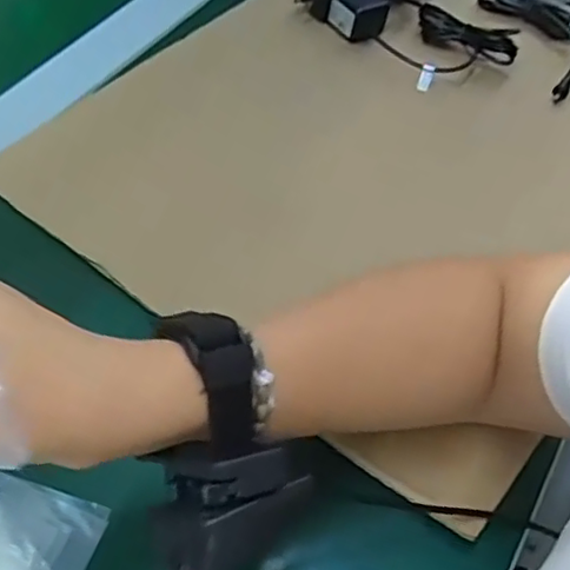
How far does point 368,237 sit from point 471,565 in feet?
1.169

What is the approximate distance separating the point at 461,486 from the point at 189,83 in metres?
0.374

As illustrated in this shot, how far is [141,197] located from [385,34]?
26.4 cm

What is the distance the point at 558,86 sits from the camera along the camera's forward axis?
584mm

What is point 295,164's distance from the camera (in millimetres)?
613

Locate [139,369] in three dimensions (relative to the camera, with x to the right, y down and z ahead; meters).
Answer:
(-0.052, 0.030, 0.249)

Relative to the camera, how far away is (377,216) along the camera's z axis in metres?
0.633

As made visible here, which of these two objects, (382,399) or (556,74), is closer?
(382,399)

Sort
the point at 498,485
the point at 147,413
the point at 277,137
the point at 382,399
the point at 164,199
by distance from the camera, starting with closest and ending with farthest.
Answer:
the point at 147,413
the point at 382,399
the point at 498,485
the point at 277,137
the point at 164,199

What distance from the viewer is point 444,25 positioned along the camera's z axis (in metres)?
0.611

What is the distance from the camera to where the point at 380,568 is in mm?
345

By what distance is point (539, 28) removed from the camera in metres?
0.623

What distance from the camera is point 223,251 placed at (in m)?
0.709

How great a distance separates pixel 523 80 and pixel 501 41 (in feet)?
0.117

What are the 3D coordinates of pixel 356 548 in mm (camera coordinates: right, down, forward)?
(35, 130, 349)

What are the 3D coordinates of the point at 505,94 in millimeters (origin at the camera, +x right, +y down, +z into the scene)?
(175, -151, 593)

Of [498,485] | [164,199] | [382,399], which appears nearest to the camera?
[382,399]

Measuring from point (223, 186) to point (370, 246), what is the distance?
5.71 inches

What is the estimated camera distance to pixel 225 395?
0.259 m

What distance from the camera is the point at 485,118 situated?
587mm

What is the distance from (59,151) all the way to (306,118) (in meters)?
0.246

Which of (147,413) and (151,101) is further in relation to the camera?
(151,101)

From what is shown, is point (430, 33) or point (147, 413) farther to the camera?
point (430, 33)
